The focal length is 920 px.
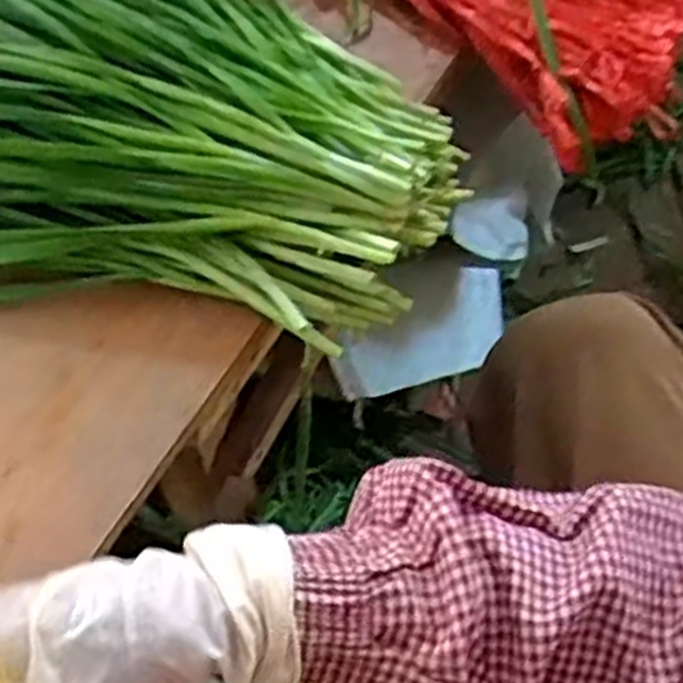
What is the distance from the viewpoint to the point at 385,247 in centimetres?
42.1

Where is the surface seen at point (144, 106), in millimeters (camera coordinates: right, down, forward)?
(-95, -112, 450)

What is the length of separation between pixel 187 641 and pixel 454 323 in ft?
1.977

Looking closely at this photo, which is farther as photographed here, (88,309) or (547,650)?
(88,309)

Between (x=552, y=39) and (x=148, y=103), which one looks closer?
(x=148, y=103)

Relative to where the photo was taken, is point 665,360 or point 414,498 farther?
point 665,360

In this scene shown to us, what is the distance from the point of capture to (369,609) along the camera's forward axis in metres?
0.288

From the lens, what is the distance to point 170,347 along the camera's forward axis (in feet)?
1.504

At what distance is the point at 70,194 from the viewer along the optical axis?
461 millimetres

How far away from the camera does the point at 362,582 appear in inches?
11.42

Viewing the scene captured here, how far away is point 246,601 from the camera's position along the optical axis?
0.274 metres

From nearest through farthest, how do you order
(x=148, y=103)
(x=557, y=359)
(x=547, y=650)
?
(x=547, y=650)
(x=148, y=103)
(x=557, y=359)

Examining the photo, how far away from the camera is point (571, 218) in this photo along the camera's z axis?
3.277 feet

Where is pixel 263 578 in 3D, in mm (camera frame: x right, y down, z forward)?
(-24, 73, 277)

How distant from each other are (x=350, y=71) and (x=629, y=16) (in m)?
0.146

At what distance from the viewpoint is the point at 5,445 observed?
1.408 feet

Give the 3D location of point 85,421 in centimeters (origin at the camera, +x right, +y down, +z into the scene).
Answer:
(-12.5, 3.9, 43.9)

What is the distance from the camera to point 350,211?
1.440 feet

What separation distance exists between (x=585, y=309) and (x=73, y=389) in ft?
0.911

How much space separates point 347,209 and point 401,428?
0.498m

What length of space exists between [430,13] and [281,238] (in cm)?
19.0

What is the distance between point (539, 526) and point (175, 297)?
0.225m

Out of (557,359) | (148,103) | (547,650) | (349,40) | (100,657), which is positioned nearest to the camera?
(100,657)
